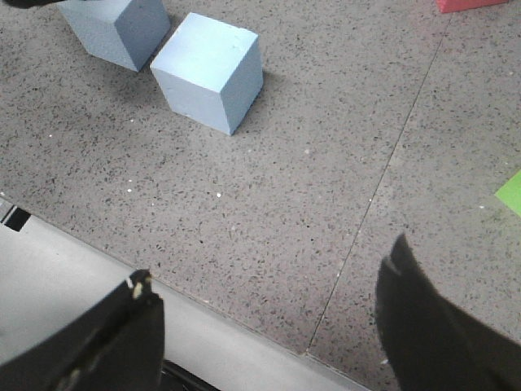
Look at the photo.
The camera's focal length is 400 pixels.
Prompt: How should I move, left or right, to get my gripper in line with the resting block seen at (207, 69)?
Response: left

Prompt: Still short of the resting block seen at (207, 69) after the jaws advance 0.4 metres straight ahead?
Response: No.

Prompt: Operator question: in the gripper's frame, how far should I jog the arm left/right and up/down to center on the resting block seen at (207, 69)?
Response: 0.042 metres to the left / 0.047 metres up.

